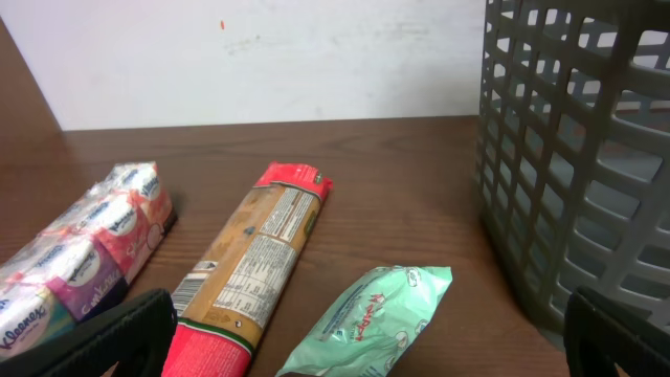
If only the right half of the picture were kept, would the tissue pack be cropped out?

Yes

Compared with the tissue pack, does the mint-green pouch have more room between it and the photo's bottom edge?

No

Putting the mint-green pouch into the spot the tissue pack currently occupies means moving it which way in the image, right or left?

Left

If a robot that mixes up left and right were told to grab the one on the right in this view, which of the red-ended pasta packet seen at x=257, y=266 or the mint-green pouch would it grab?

The red-ended pasta packet

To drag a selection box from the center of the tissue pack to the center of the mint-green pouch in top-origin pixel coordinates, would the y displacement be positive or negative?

Positive

